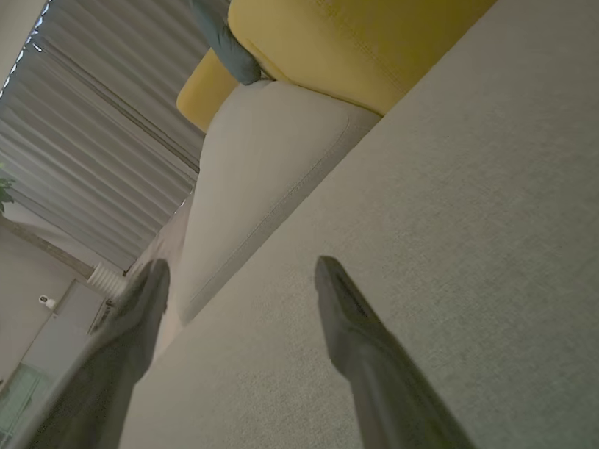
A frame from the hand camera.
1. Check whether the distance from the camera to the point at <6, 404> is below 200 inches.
yep
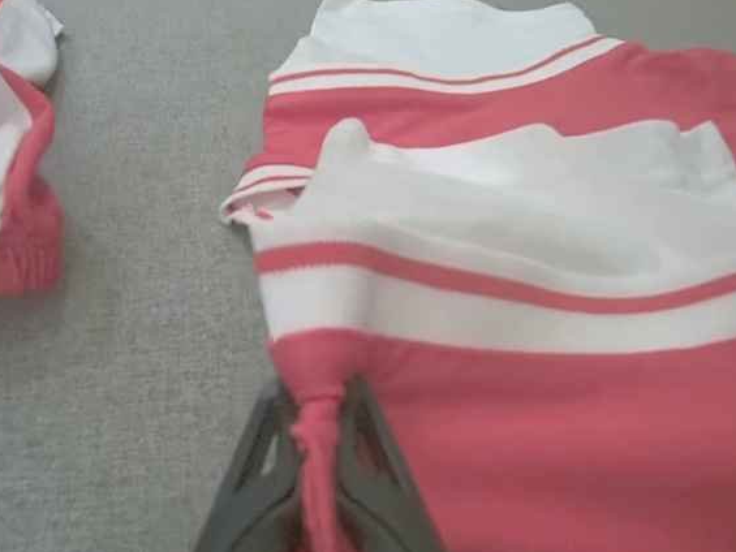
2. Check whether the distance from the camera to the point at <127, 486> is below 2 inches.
nope
